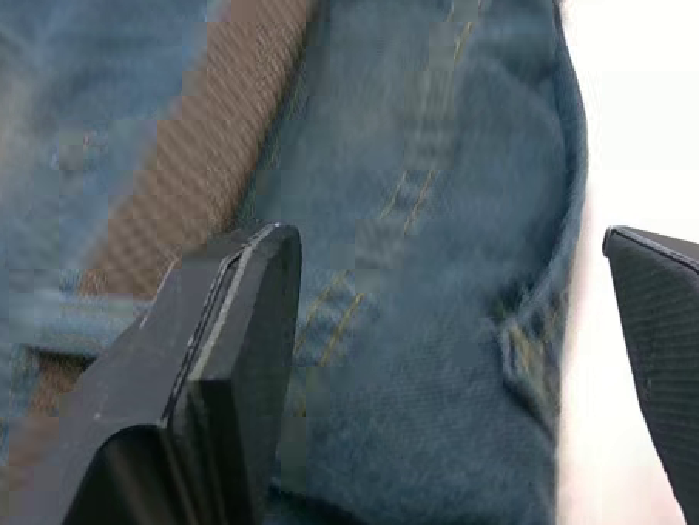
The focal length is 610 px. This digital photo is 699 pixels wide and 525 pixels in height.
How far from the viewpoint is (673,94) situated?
0.545 ft

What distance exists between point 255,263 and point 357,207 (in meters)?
0.061

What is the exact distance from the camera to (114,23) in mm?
202

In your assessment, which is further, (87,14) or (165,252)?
(87,14)

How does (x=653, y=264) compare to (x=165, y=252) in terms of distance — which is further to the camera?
(x=165, y=252)

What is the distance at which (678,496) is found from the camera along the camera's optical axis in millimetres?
75

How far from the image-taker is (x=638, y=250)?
0.084 m

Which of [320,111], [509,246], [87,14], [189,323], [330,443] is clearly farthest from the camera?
[87,14]

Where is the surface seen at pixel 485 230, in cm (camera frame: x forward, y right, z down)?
(12.9, 2.9, -0.7)

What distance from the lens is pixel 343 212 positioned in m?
0.133

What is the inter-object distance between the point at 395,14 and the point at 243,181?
2.76 inches

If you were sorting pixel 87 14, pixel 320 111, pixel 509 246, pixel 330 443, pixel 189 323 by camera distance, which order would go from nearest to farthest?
pixel 189 323 → pixel 330 443 → pixel 509 246 → pixel 320 111 → pixel 87 14

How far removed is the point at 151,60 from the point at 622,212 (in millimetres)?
144

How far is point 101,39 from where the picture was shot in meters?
0.199

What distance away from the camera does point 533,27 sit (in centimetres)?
16.9

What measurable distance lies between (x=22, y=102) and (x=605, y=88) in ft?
0.573

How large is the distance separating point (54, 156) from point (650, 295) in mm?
160

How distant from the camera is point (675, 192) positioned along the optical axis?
14.8 cm

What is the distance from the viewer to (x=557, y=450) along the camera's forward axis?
0.110 meters

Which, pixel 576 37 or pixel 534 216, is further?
pixel 576 37

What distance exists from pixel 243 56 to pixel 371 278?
0.079 metres

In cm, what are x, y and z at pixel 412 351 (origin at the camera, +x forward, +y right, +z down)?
(11.1, 1.1, 1.6)

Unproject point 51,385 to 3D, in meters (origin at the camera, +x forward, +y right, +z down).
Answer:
(0.119, -0.056, 0.023)
